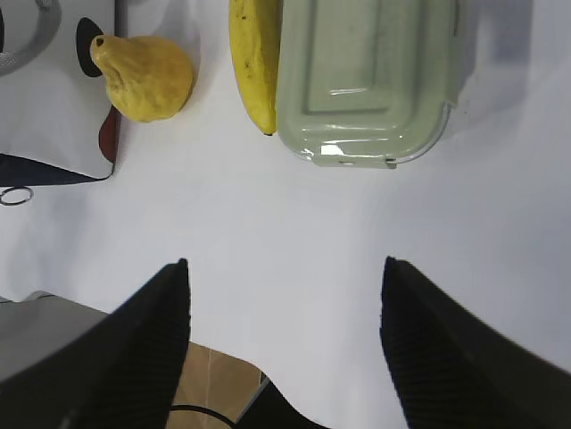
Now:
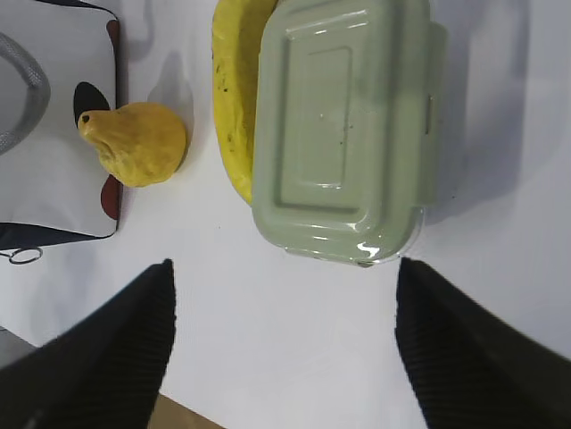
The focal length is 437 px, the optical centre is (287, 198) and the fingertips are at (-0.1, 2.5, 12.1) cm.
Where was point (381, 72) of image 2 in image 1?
out of view
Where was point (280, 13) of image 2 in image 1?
out of view
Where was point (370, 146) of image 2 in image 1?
[402, 48]
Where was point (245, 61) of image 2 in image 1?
out of view
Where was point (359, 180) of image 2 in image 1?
[389, 82]
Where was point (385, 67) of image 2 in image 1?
out of view
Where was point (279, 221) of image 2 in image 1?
[307, 129]
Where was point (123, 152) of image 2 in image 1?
[133, 81]
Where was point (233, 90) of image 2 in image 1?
[252, 17]
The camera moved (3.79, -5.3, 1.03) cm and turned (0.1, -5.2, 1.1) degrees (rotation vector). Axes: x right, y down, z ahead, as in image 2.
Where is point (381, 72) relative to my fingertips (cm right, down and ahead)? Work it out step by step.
In image 1: out of view, so can't triangulate
Depth: about 20.9 cm
Right of the camera = (x - centre x) * depth / focal length = (381 - 287) * 20.9 / 437 = 4.5 cm
Down from the camera = (y - centre y) * depth / focal length = (72 - 198) * 20.9 / 437 = -6.0 cm
Offset = (right, down, depth) - fingertips = (4.5, -6.0, 20.9) - (-0.1, 2.5, 12.1) = (4.6, -8.5, 8.8) cm
Is that point where the fingertips would close? no
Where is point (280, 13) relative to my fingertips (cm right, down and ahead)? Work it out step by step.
In image 1: out of view, so can't triangulate
Depth: about 25.1 cm
Right of the camera = (x - centre x) * depth / focal length = (280 - 287) * 25.1 / 437 = -0.4 cm
Down from the camera = (y - centre y) * depth / focal length = (13 - 198) * 25.1 / 437 = -10.6 cm
Offset = (right, down, depth) - fingertips = (-0.4, -10.6, 25.1) - (-0.1, 2.5, 12.1) = (-0.3, -13.1, 13.0) cm
Is that point where the fingertips would close? no
